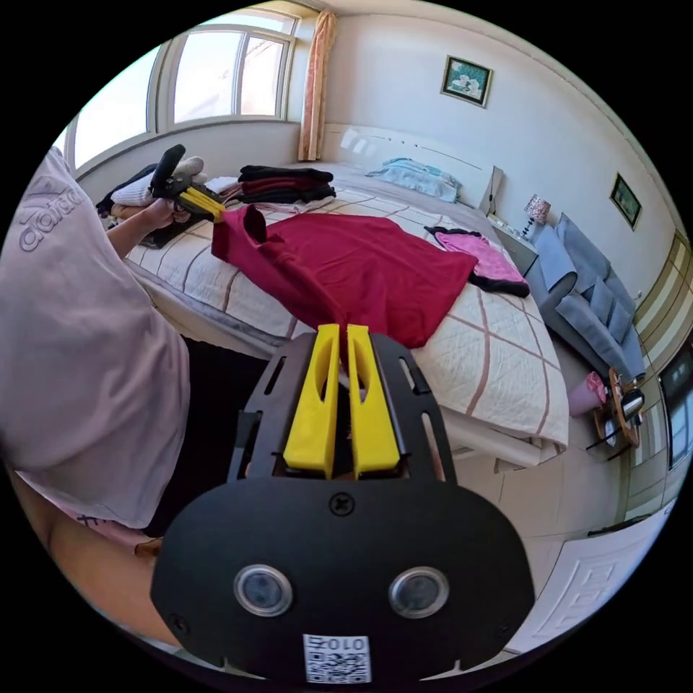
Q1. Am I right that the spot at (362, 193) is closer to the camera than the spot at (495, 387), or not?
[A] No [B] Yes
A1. [A]

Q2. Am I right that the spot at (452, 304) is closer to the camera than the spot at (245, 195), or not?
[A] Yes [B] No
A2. [A]

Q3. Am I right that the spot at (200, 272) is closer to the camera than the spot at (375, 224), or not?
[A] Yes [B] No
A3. [A]

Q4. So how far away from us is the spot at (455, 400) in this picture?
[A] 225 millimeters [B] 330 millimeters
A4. [B]

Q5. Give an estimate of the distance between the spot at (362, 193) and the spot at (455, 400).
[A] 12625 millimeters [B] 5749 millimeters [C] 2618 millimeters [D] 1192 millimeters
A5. [D]

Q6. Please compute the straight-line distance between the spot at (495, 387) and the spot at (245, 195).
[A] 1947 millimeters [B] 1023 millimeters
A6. [B]

